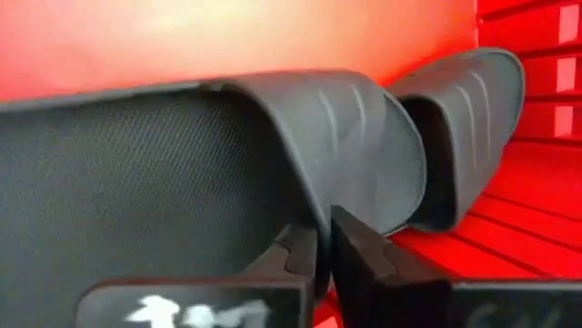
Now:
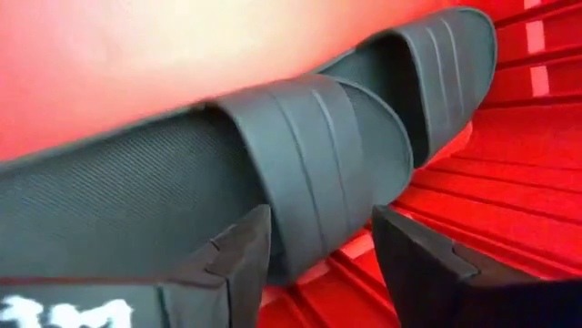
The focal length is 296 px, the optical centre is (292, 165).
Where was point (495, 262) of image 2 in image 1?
on the gripper
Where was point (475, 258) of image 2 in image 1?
on the gripper
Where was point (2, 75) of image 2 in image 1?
out of view
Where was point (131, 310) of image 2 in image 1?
on the gripper
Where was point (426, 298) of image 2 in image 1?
on the gripper
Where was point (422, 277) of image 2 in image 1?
on the gripper
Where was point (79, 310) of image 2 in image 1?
on the gripper
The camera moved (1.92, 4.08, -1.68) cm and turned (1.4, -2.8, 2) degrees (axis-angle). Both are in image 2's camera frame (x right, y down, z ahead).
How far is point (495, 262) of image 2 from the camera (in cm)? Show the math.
Same point in image 1: it moves with the camera, so can't triangulate
Depth ≈ 6.4 cm
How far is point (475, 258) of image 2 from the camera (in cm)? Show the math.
Same point in image 1: it moves with the camera, so can't triangulate
Depth ≈ 6.5 cm
